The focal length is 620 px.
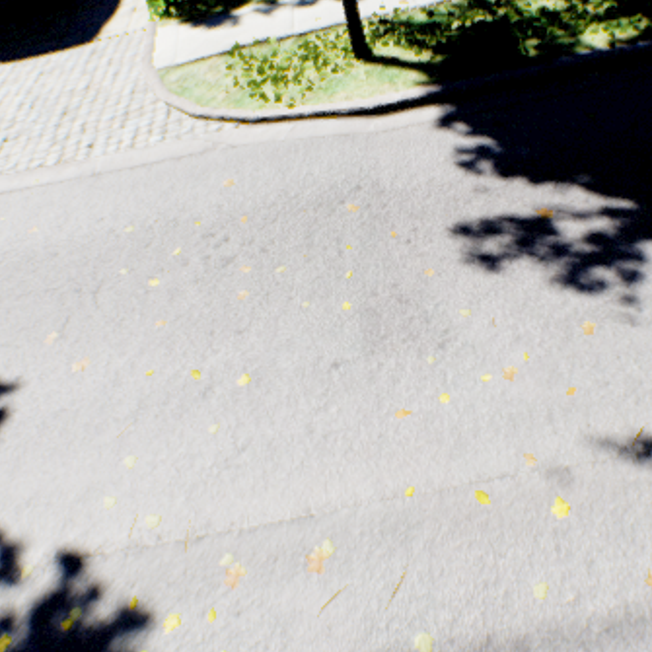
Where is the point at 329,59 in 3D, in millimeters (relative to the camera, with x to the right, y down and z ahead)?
(64, -3269, 7436)

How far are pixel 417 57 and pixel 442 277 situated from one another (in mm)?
3446

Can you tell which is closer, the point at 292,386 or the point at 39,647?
the point at 39,647

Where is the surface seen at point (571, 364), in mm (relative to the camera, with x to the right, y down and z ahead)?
(1729, 267, 4231)

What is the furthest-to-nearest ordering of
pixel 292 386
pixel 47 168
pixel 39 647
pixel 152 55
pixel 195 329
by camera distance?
pixel 152 55 → pixel 47 168 → pixel 195 329 → pixel 292 386 → pixel 39 647

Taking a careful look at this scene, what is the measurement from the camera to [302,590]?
3.81 metres

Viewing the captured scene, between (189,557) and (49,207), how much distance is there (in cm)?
447

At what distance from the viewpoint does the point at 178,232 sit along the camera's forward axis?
620cm

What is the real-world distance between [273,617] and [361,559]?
58cm

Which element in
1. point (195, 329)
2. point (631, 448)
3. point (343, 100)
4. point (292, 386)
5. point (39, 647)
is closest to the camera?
point (631, 448)

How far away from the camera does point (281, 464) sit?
436 cm

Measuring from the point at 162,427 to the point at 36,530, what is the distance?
3.30 ft

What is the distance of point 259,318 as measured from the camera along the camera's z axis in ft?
17.2

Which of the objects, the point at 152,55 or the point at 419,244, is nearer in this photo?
the point at 419,244

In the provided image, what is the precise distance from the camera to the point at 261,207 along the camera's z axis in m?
6.14

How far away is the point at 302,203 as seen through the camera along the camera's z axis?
6.03 meters

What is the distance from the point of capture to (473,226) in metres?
5.30

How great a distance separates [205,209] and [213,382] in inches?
84.4

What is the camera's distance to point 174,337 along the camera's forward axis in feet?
17.5

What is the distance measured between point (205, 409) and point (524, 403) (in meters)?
2.32

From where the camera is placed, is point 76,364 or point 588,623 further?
point 76,364

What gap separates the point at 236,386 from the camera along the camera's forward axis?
487 cm

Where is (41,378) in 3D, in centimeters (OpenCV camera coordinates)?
(-228, 40, 542)
